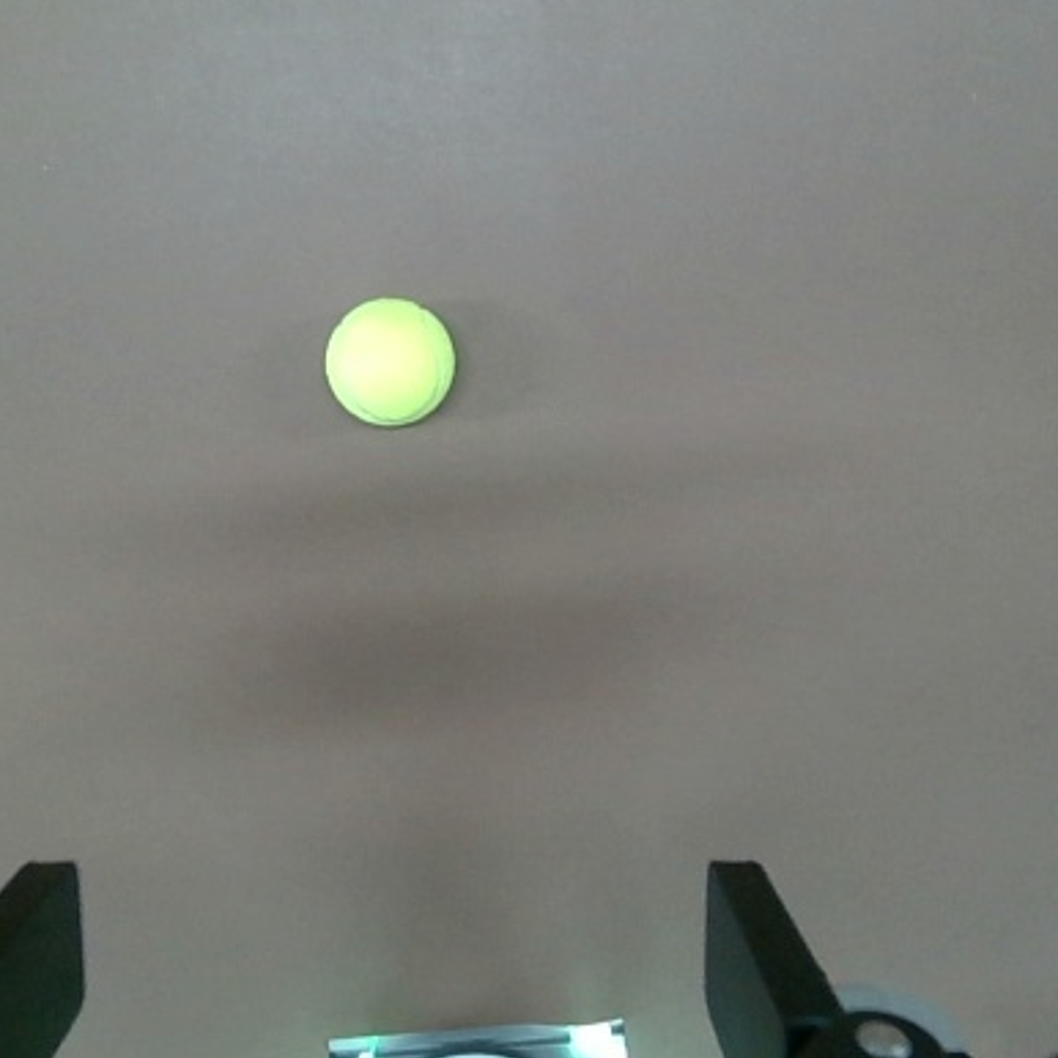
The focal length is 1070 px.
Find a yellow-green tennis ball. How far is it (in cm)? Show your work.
Position in the image: (390, 354)
Endpoints: (327, 363), (453, 363)
Apparent size = 453 - 327 = 126 px
True size: about 6.4 cm
Depth = focal length * true size / apparent size = 1070 * 6.4 / 126 = 54.3 cm
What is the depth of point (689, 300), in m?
0.573
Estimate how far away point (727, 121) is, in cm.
55.2
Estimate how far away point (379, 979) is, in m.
0.670
